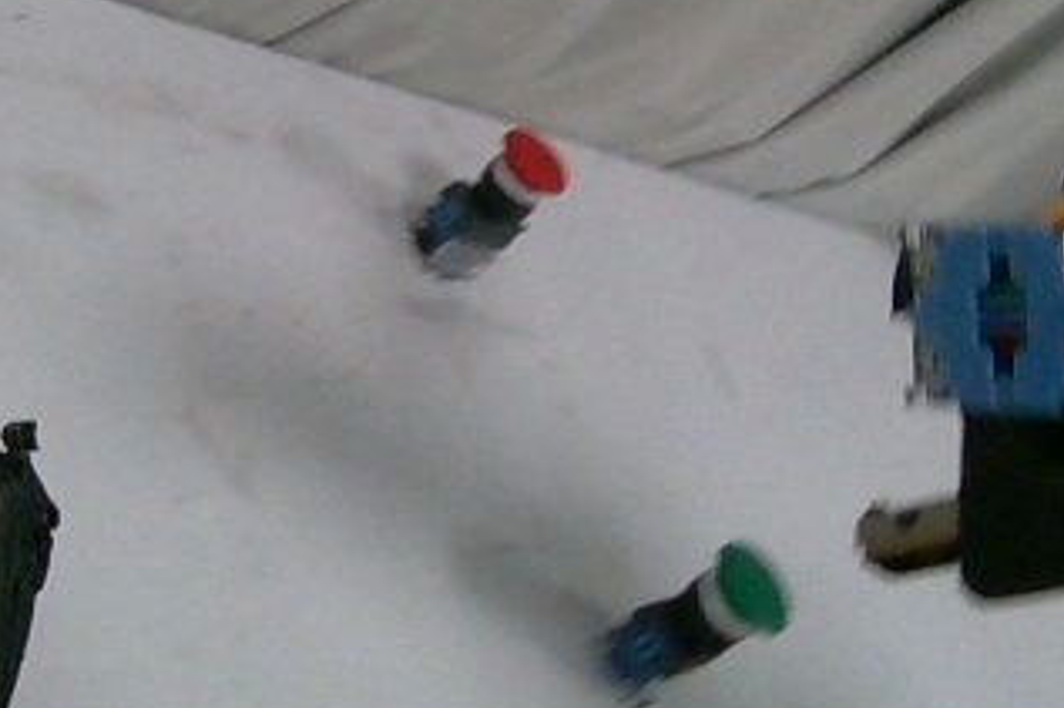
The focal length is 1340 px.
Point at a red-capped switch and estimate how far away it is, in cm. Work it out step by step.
Location: (491, 196)
Edge pixels: (425, 267), (548, 144)
Size in pixels = √((548 - 425)² + (267 - 144)²) = 174 px
Real size ≈ 8.3 cm
Distance from the camera = focal length · real size / size in pixels = 1340 · 8.3 / 174 = 63.9 cm
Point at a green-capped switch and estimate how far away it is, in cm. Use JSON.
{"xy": [706, 615], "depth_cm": 52.0}
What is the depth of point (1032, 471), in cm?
30.3
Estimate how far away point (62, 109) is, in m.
0.544
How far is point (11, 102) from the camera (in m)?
0.527
